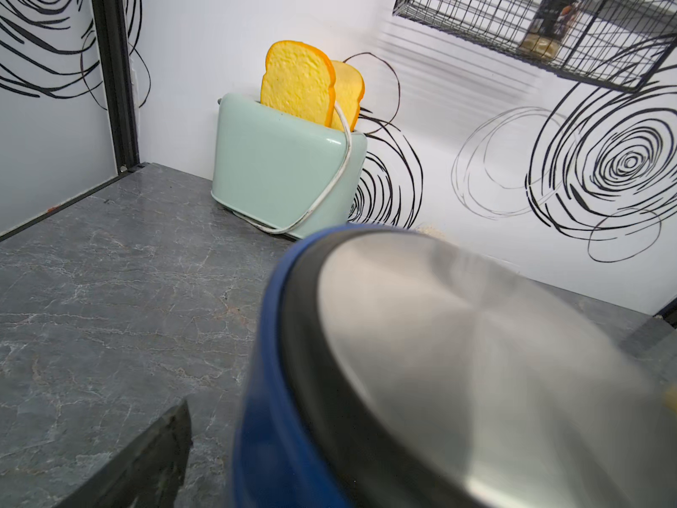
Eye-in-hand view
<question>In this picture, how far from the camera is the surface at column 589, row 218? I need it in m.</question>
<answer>About 0.590 meters.</answer>
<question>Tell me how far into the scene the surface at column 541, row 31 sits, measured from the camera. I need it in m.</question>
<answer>About 0.310 meters.</answer>
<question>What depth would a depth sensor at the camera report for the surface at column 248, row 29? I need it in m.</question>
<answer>About 0.444 meters.</answer>
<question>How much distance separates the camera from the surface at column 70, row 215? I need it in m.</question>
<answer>About 0.350 meters.</answer>
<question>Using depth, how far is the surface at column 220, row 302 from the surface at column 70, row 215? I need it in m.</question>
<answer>About 0.239 meters.</answer>
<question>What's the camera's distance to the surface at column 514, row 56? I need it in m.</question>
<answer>About 0.334 meters.</answer>
